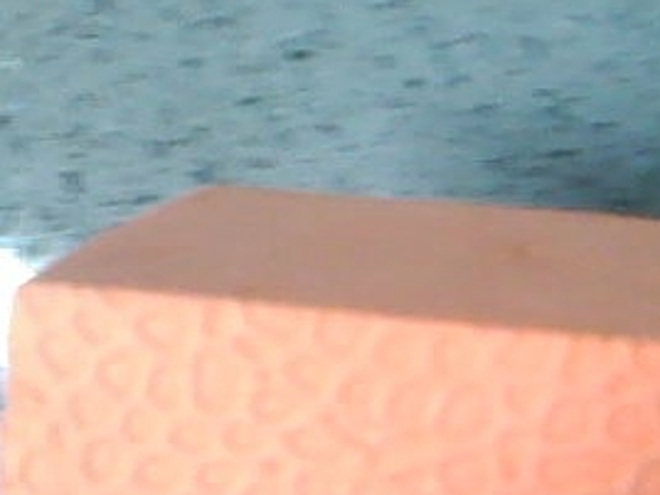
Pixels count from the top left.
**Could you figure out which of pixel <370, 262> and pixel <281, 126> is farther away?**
Pixel <281, 126>.

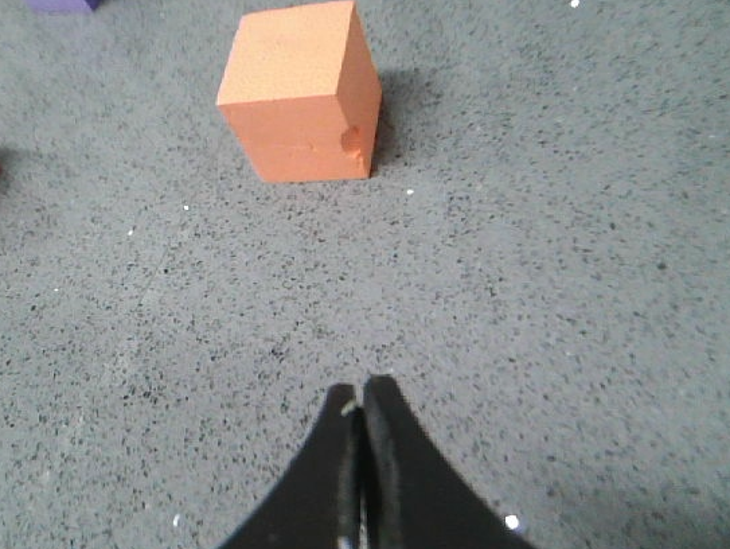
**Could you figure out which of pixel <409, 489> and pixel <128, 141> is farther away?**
Pixel <128, 141>.

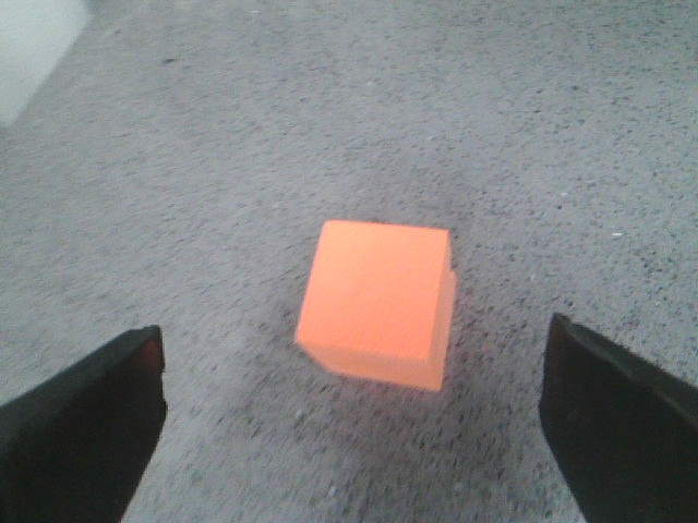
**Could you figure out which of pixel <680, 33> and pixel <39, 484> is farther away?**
Pixel <680, 33>.

